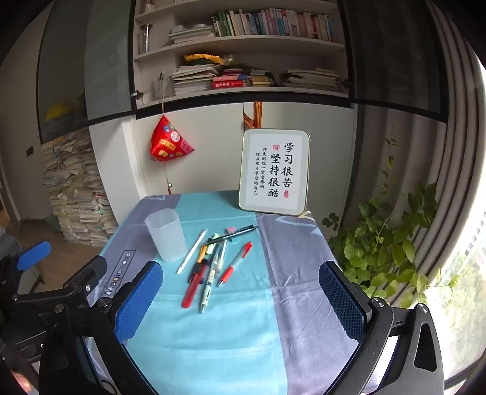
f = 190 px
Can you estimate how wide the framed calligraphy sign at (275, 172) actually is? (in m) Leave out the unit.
0.192

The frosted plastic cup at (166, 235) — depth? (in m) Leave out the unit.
0.350

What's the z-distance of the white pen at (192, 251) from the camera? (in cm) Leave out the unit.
40.3

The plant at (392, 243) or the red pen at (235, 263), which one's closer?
red pen

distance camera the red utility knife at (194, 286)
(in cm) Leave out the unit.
31.8

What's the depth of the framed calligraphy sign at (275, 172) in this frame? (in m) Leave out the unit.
0.507

